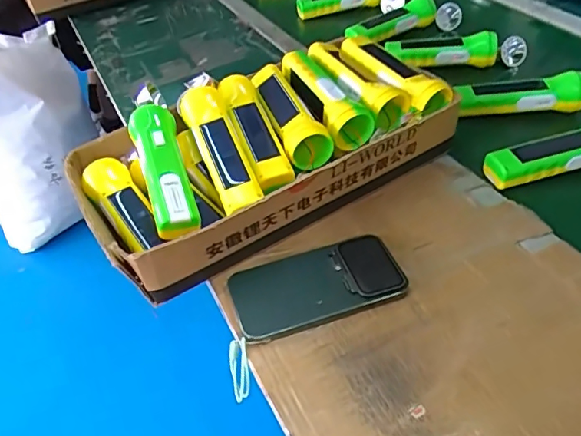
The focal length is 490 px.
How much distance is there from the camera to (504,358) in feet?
1.39

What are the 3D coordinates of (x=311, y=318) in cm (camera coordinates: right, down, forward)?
(1.9, 9.2, 44.9)

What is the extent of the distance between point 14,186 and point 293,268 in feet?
3.95

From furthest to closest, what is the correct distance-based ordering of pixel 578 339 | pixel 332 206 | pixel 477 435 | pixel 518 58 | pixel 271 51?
pixel 271 51 > pixel 518 58 > pixel 332 206 > pixel 578 339 > pixel 477 435

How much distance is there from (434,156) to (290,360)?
1.033 ft

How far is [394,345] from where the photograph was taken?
1.449 feet

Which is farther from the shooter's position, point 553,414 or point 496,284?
point 496,284

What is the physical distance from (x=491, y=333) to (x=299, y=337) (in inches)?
6.63

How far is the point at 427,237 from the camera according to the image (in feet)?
1.73

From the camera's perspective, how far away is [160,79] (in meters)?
0.81

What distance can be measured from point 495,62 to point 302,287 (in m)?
0.53

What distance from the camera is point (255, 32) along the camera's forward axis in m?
0.89

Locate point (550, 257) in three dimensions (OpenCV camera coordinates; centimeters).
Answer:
(25.6, 3.9, 50.1)

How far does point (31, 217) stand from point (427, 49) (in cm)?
122.3

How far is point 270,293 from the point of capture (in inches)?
18.53

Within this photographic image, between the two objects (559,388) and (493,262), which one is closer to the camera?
(559,388)

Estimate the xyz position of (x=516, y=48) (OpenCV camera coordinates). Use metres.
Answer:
(0.348, -0.262, 0.781)

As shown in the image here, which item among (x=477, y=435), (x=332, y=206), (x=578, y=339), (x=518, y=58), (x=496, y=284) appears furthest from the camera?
(x=518, y=58)

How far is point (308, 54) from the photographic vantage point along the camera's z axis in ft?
2.12

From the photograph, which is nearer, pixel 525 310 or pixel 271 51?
pixel 525 310

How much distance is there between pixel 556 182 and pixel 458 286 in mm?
231

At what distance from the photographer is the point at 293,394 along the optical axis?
41.3 centimetres

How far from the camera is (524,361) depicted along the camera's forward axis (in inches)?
16.60
